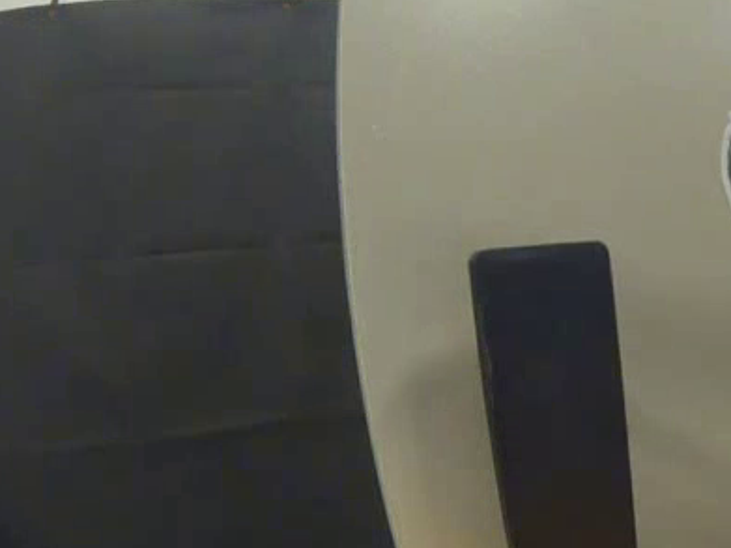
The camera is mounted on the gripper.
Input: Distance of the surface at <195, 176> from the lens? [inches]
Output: 45.9
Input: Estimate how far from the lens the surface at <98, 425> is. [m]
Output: 1.029
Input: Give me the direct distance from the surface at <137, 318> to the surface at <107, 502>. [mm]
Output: 382
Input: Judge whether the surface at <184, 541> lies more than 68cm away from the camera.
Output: Yes
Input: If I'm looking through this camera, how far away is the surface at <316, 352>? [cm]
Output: 118.9
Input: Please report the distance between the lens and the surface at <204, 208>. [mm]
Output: 1165
